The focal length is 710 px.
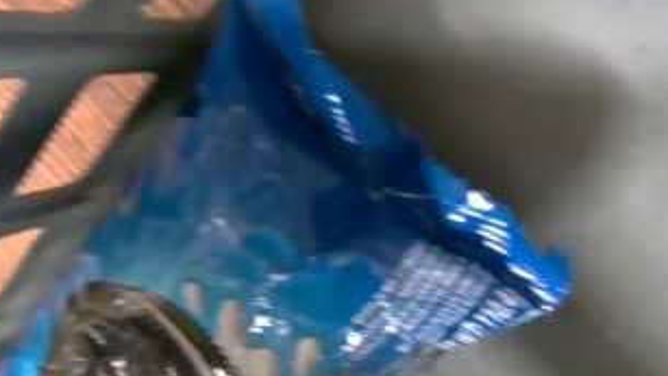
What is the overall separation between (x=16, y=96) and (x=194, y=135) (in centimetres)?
2.4

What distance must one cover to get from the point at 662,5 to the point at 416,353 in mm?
59

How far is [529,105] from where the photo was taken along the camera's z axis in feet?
0.346

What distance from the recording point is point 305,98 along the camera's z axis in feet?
0.325

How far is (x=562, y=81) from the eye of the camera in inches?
4.05

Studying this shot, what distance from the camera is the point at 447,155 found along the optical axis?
0.368ft

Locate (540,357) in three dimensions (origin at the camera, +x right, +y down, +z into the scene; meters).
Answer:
(0.034, 0.028, 0.115)

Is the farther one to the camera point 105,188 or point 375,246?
point 105,188

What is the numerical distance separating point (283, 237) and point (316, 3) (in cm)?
3.9

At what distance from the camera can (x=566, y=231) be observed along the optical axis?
10.8 cm

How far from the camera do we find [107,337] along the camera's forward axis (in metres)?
0.114

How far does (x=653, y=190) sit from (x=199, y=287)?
0.225ft

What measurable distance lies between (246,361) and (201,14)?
2.04 inches

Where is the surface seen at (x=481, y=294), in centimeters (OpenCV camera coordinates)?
(2.1, 1.5, 9.7)

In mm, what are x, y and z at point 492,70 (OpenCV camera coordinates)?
(24, -18, 106)

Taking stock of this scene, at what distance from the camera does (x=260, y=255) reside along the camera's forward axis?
0.331 feet

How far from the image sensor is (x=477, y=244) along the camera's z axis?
9.5cm

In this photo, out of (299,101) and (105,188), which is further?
(105,188)

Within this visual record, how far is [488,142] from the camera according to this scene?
10.9 cm

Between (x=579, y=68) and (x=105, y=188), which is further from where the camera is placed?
(x=105, y=188)
